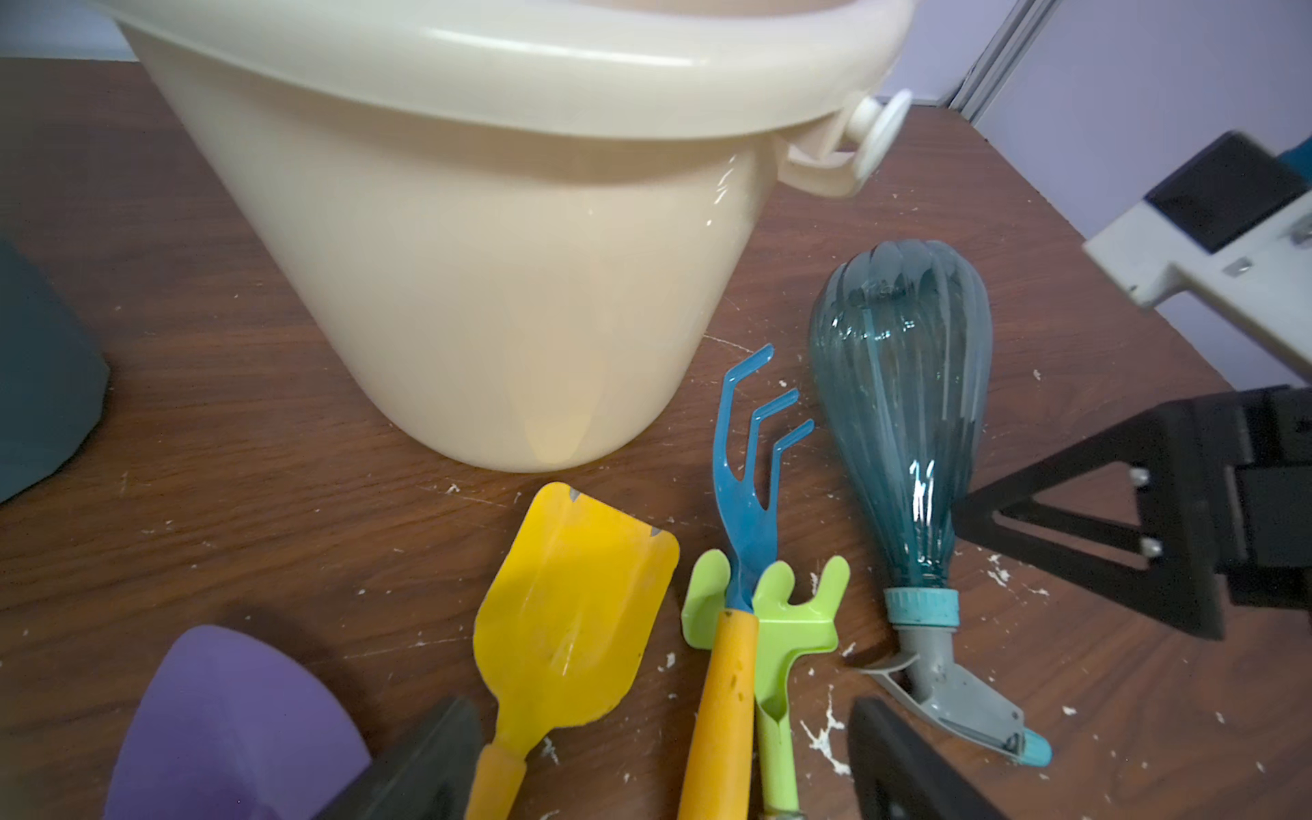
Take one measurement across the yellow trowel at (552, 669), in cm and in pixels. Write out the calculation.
Physical size ≈ 6.4 cm
Endpoints: (474, 632), (619, 700)
Size in the image = √((619 - 474)² + (700 - 632)²) = 160 px
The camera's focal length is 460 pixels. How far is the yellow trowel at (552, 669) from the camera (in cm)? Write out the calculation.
Distance = focal length · physical size / size in the image = 460 · 6.4 / 160 = 18.4 cm
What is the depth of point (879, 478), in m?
0.222
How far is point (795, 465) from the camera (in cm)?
26.2
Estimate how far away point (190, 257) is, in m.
0.249
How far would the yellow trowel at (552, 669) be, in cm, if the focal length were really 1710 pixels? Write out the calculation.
Distance = focal length · physical size / size in the image = 1710 · 6.4 / 160 = 68.4 cm
